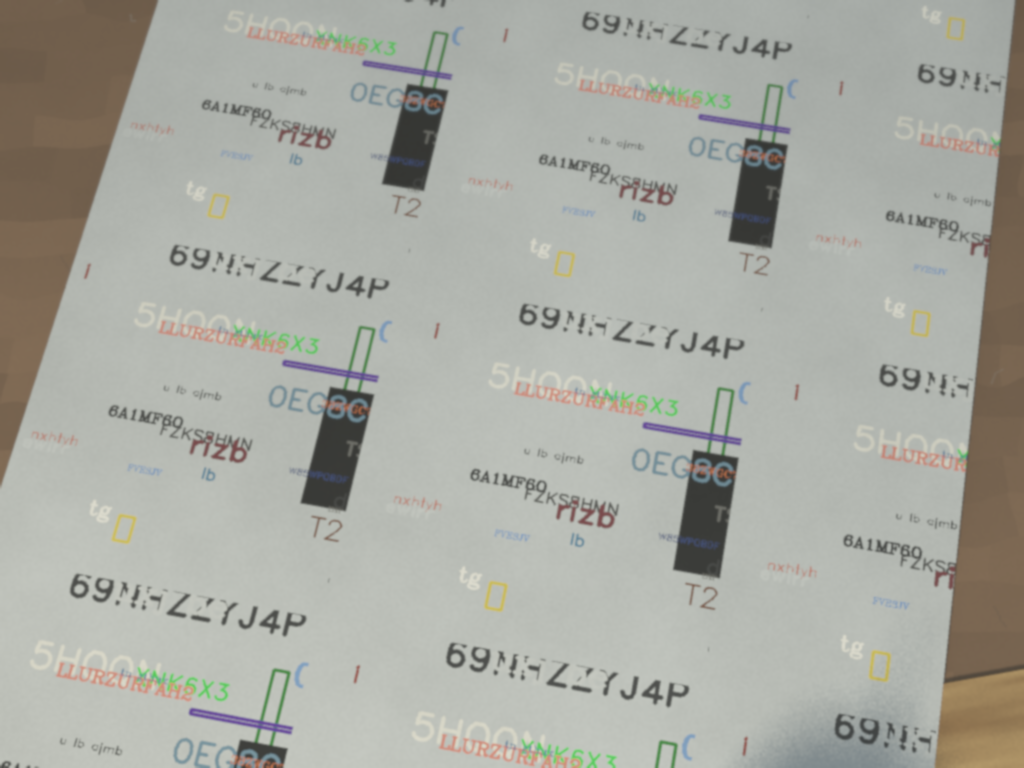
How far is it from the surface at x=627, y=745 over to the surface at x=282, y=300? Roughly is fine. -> 131 mm
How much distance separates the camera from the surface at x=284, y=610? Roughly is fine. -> 438 mm
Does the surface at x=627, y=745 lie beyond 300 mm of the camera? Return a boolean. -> True
